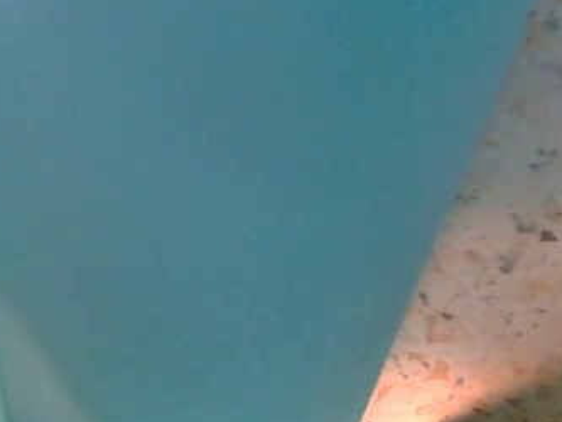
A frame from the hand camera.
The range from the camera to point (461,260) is 77 millimetres.
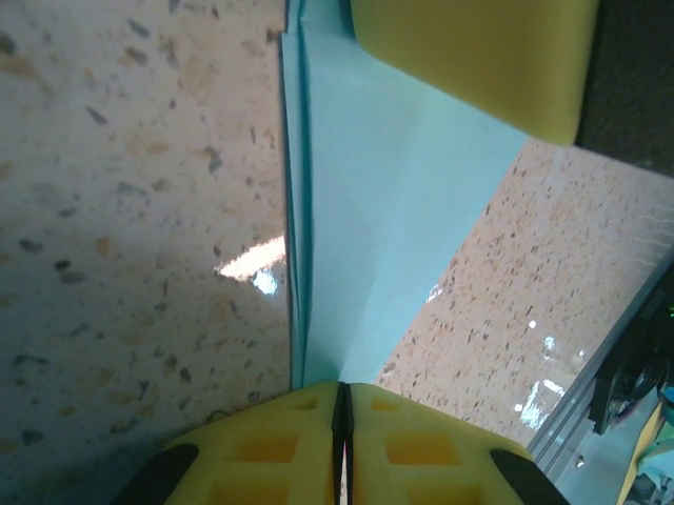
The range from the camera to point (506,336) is 155 millimetres.
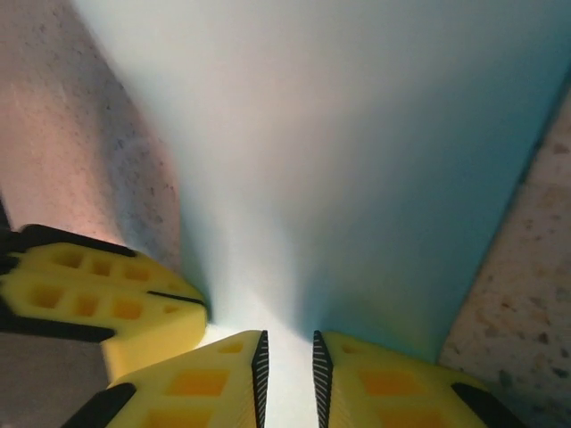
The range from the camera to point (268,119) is 84 millimetres.
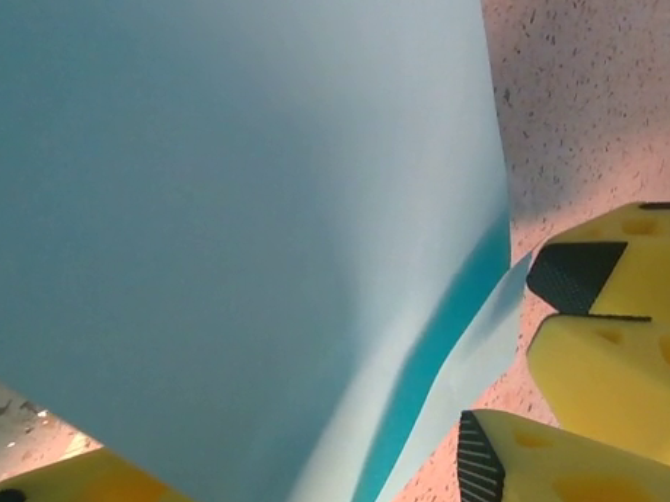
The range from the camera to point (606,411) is 113 millimetres.
